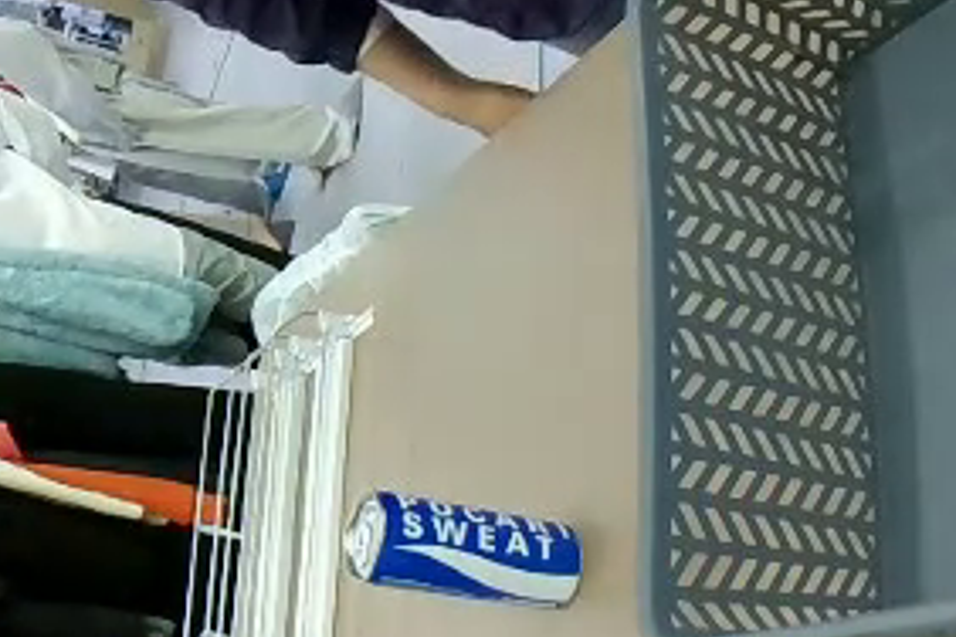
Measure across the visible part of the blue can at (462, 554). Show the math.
True size ≈ 5.0 cm
Edges: (457, 596), (469, 509)
Apparent size = √((469 - 457)² + (596 - 509)²) = 88 px
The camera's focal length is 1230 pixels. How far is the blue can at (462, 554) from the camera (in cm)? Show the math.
Distance from the camera = focal length × true size / apparent size = 1230 × 5.0 / 88 = 69.9 cm
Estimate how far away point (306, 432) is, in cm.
124.7
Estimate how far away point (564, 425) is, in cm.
77.4
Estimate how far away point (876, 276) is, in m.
0.517
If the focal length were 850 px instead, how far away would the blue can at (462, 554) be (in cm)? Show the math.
Distance from the camera = focal length × true size / apparent size = 850 × 5.0 / 88 = 48.3 cm
